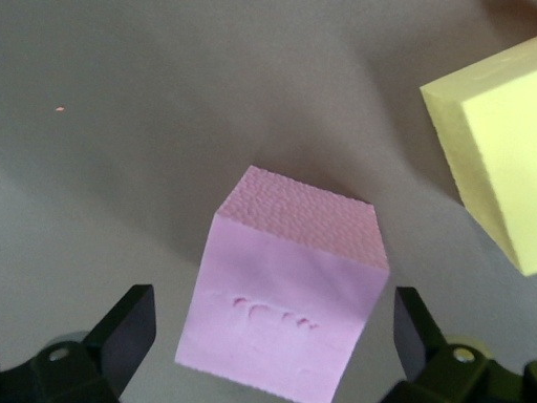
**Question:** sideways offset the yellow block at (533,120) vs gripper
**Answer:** Best guess: 7.6 centimeters right.

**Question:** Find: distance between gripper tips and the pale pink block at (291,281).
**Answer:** Estimated at 3.6 centimeters.

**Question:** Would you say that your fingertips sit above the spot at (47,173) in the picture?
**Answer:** No.

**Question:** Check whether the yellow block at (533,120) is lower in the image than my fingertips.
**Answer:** No.

